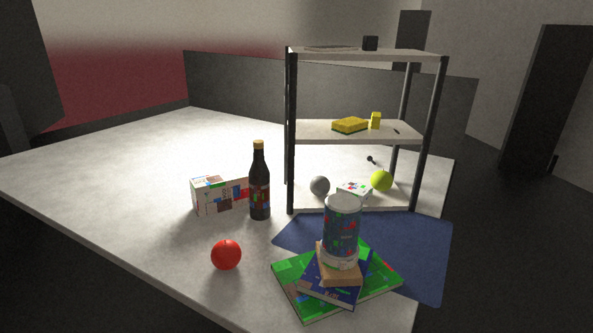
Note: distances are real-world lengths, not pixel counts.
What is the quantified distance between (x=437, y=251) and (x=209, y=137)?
43.37 inches

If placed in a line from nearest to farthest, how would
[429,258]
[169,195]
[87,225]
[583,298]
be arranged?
[429,258] < [87,225] < [169,195] < [583,298]

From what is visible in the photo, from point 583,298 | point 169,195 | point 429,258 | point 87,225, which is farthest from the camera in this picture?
point 583,298

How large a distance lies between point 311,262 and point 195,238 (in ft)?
1.045

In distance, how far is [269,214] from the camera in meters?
0.897

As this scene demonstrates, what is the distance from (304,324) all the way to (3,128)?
2582 millimetres

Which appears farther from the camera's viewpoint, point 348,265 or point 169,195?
point 169,195

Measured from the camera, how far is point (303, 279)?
0.647 meters

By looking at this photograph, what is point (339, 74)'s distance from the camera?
143.6cm

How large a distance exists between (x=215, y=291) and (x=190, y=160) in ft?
2.307

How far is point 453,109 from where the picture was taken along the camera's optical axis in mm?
1258

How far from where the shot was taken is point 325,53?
29.35 inches

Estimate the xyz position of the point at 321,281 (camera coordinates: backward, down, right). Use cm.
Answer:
(-64.3, 23.8, 5.1)

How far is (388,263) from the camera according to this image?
0.746 m

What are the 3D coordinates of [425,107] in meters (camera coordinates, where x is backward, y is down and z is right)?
(-1.308, -0.248, 0.538)

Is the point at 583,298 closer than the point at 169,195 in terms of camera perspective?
No

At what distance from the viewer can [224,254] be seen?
26.73 inches

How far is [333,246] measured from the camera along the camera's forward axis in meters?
0.622

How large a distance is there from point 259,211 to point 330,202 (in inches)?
12.56

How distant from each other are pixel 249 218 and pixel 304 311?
0.358 meters

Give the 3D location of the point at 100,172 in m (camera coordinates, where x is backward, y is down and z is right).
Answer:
(-1.128, 0.023, -0.705)

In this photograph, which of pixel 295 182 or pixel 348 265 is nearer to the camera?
pixel 348 265

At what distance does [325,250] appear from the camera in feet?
2.116
